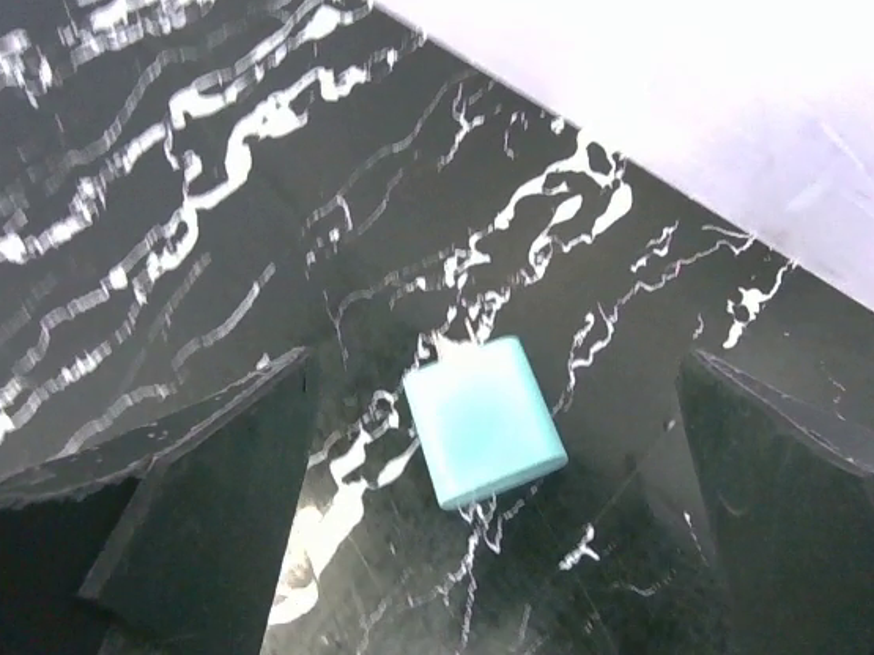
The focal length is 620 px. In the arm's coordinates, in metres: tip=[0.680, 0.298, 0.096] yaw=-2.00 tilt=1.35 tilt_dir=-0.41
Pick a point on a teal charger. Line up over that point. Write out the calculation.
Teal charger: at (484, 421)
Spot straight below the gripper: (512, 418)
Offset right in the image ~ -0.009 m
Offset up in the image ~ -0.001 m
Image right, in the arm's axes = (cos(yaw), sin(yaw)) = (cos(-2.00), sin(-2.00)) = (-0.416, -0.909)
Image up, in the arm's axes = (-sin(yaw), cos(yaw)) = (0.909, -0.416)
Move = offset right * image right + offset up * image up = -0.009 * (-0.416, -0.909) + (-0.001) * (0.909, -0.416) = (0.003, 0.009) m
New position = tip + move = (0.680, 0.298) + (0.003, 0.009) = (0.683, 0.307) m
Length of the move = sqrt(0.003**2 + 0.009**2) = 0.009 m
Lined up already (within 0.02 m)? 0.009 < 0.02, so yes
